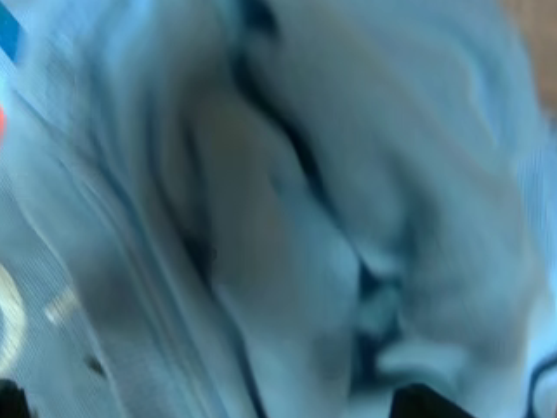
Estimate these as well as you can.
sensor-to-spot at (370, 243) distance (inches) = 4.8
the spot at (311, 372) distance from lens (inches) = 4.5
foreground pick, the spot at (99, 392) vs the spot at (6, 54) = spot at (99, 392)
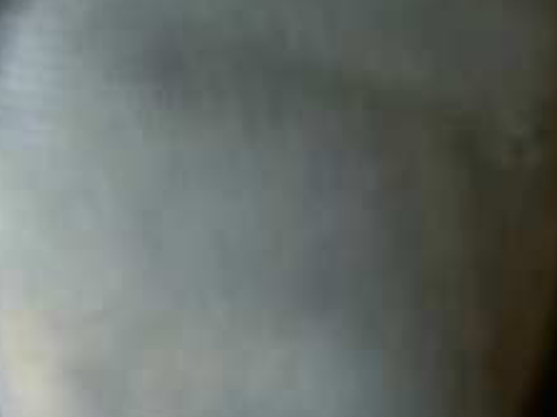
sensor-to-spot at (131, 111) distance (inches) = 3.1
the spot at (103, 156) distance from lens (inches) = 3.2
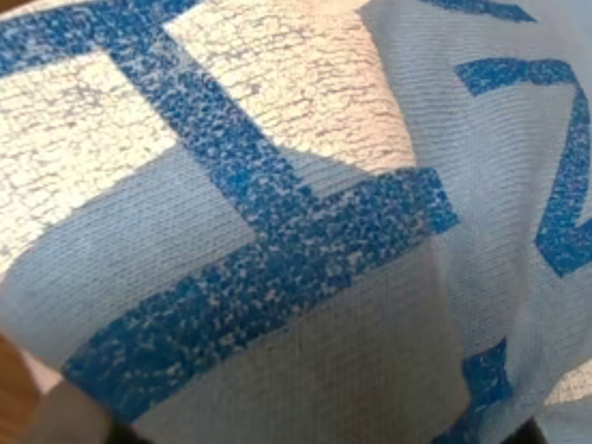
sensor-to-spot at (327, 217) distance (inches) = 2.4
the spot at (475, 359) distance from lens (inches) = 2.9
